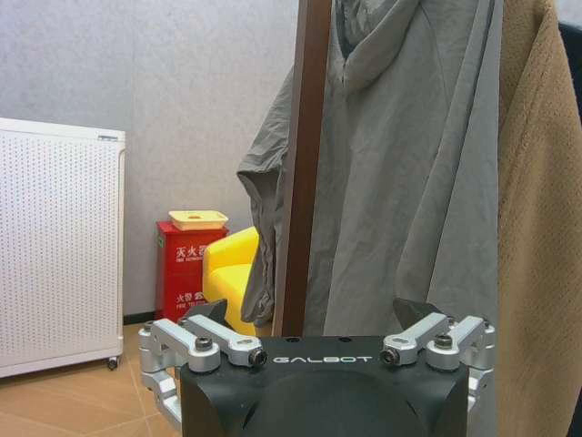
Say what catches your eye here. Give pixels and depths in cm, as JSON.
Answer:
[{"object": "red box", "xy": [186, 268], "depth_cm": 187.7}]

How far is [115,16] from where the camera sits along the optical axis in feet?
5.658

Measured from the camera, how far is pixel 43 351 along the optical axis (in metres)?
1.413

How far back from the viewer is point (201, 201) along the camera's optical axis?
2.130 meters

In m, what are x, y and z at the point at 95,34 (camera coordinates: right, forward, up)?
(-0.948, 1.696, 0.904)

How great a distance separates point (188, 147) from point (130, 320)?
101.1 centimetres

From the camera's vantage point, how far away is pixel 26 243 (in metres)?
1.308

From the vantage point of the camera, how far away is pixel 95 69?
172.7cm

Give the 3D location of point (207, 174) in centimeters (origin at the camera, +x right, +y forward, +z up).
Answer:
(-50.5, 212.1, 29.0)

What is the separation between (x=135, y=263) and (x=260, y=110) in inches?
45.82

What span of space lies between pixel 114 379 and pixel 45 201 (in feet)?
2.524

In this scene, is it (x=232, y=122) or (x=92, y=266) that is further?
(x=232, y=122)

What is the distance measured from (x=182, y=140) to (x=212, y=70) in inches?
17.04

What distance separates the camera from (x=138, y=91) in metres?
1.845

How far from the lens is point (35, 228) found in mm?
1315

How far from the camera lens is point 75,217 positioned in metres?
1.382

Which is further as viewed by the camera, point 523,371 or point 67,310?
point 67,310

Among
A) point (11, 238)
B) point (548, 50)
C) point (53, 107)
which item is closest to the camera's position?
point (548, 50)
